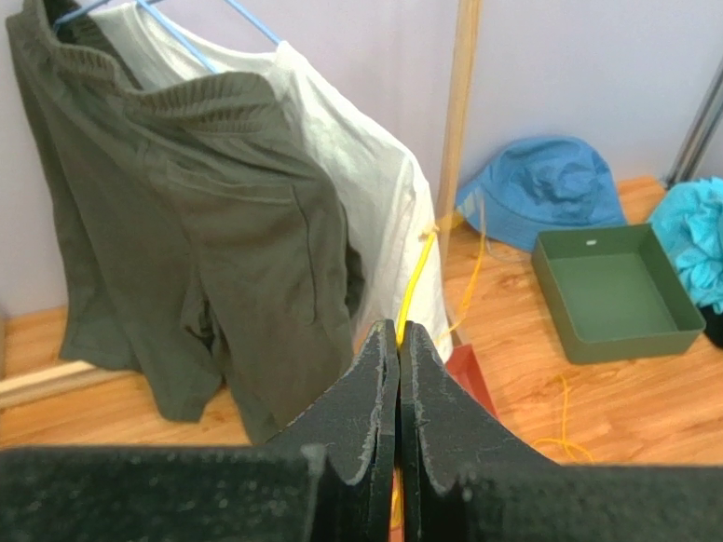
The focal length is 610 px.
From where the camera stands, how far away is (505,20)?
2.445 feet

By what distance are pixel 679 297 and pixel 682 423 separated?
18.6cm

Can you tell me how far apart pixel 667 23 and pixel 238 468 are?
96.9cm

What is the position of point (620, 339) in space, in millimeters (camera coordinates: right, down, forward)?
(339, 90, 771)

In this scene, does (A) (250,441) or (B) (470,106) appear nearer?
(A) (250,441)

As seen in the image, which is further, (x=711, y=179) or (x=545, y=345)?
(x=711, y=179)

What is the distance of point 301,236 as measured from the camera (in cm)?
49.3

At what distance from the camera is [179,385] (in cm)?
75.1

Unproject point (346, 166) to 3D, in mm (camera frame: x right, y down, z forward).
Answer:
(-12, -85, 489)

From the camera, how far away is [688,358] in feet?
2.67

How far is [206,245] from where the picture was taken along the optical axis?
59.6 cm

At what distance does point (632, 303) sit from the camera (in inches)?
34.38

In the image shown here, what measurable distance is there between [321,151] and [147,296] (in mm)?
343

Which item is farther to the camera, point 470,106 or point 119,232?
point 470,106

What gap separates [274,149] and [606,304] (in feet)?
2.03

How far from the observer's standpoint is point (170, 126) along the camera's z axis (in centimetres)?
50.3

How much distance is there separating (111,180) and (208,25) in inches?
7.70

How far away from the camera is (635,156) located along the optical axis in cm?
101.5

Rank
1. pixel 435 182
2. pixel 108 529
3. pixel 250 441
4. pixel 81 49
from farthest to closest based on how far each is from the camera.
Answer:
pixel 435 182
pixel 250 441
pixel 81 49
pixel 108 529

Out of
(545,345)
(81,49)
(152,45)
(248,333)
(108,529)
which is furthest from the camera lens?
(545,345)

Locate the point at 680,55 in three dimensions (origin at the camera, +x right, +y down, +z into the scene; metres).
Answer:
(0.481, -0.325, 0.869)

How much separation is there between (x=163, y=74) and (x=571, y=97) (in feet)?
1.91

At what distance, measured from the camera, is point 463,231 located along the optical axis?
3.201 ft
